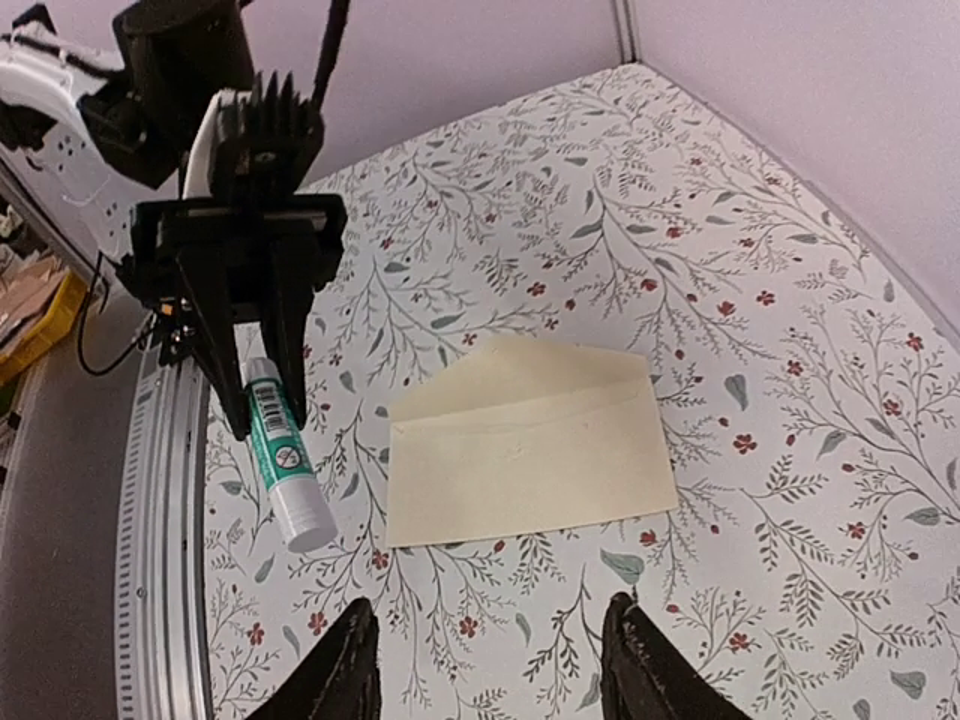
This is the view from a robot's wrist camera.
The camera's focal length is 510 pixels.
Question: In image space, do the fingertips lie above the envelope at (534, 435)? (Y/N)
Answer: N.

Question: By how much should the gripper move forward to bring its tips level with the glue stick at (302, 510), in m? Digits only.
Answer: 0.058

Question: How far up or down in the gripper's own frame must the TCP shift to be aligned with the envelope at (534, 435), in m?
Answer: down by 0.133

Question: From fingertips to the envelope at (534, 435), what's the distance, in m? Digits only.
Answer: 0.298

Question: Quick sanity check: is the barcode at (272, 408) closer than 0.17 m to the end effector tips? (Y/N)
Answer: Y.

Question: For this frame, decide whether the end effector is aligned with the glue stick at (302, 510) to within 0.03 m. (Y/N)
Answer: N.

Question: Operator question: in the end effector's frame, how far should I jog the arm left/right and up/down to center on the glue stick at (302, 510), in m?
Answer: left by 0.060, down by 0.026

